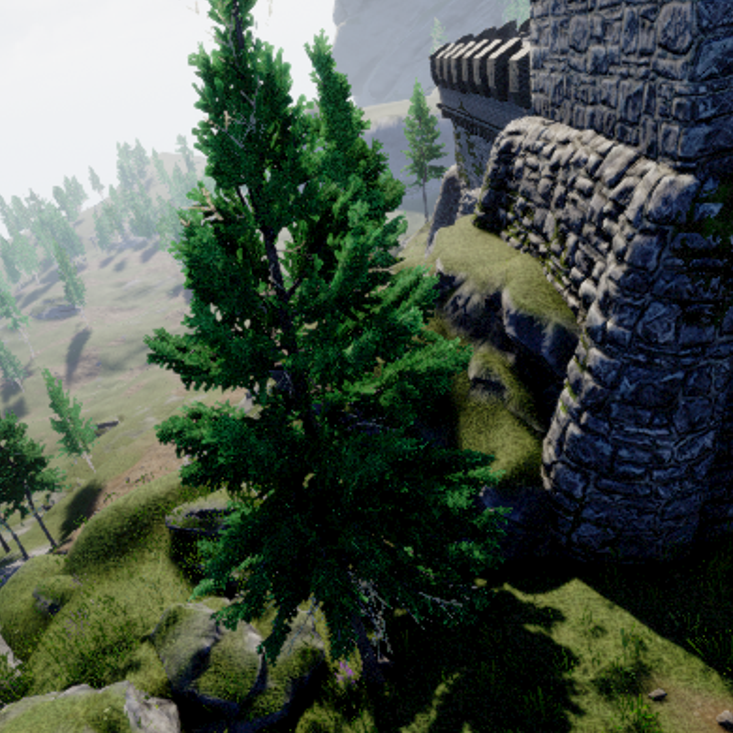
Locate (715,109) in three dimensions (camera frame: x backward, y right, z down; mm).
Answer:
(-11852, 5866, -4263)

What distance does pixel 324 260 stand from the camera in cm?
883

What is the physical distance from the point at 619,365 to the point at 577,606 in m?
5.15

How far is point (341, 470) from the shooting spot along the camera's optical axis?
784cm

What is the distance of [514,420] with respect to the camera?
16.3 meters

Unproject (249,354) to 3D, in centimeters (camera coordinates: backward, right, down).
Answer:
(-799, -160, -12)

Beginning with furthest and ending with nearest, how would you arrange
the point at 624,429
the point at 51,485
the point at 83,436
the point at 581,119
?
the point at 83,436 > the point at 51,485 > the point at 581,119 > the point at 624,429

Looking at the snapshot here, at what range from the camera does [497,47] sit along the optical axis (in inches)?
1282

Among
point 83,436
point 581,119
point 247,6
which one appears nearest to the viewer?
point 247,6

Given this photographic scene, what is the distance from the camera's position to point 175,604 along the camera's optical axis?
534 inches

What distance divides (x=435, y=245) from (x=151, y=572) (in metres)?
14.6

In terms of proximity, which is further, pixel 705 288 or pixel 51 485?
pixel 51 485

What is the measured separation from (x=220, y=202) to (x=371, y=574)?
5424mm

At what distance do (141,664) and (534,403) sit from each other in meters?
11.7

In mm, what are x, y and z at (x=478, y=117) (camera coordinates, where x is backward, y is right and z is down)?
(-36966, 5930, -13593)

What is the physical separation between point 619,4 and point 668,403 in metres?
8.18

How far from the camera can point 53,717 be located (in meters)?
10.3

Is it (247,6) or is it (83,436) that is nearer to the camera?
(247,6)

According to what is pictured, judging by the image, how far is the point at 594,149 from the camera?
15629mm

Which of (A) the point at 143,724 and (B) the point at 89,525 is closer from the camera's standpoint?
(A) the point at 143,724

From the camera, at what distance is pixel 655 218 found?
12.4 meters

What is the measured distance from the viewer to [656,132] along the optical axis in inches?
519

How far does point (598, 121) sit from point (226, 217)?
433 inches
